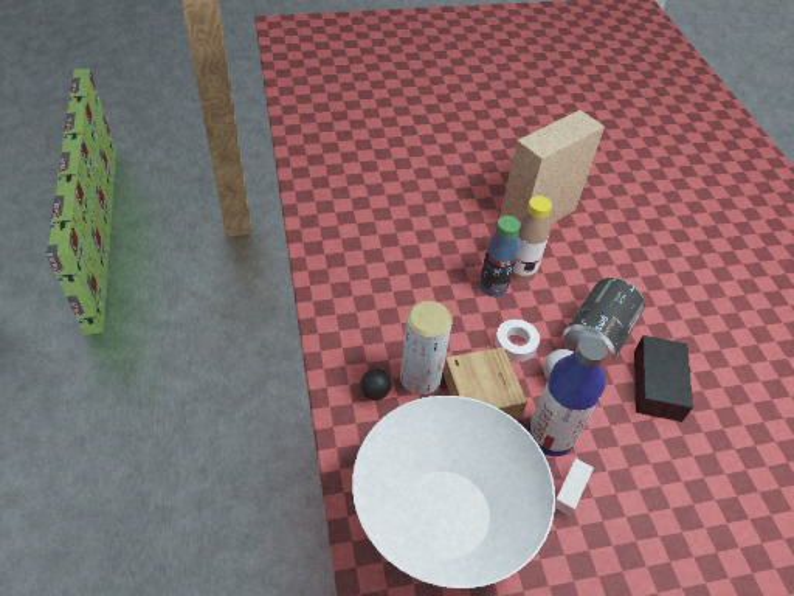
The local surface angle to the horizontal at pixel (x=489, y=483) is 50°.
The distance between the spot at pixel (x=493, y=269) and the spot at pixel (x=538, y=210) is 0.101 m.
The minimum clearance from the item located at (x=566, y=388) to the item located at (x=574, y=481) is 0.015 m.
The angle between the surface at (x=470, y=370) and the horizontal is 0°.
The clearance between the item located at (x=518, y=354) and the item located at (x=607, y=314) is 0.030 m.
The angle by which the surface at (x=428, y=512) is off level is 0°.
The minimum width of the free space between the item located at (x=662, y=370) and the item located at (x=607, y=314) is 0.015 m.
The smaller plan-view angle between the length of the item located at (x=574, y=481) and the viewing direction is 27°.
